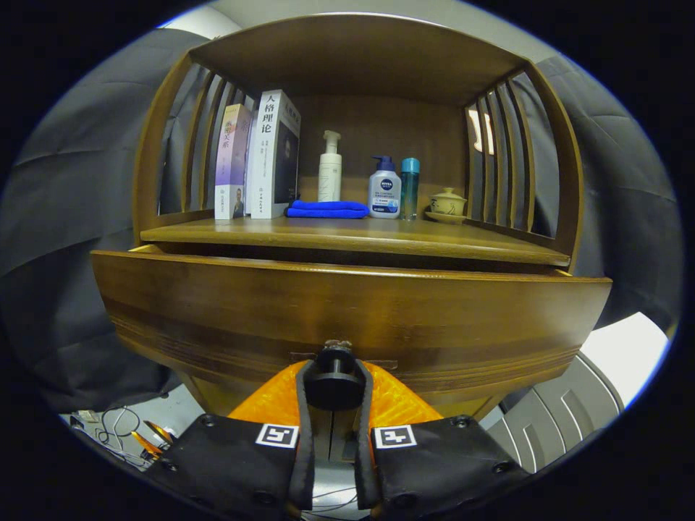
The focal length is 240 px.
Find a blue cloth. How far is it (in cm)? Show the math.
Position in the image: (327, 209)
Opposite edges: (287, 208), (368, 210)
Apparent span = √((368 − 287)² + (210 − 208)²) = 81 px
Actual span ≈ 13.4 cm
Depth = focal length × actual span / apparent span = 240 × 13.4 / 81 = 39.7 cm
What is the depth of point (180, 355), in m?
0.171
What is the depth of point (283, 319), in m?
0.146
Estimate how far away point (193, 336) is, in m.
0.160
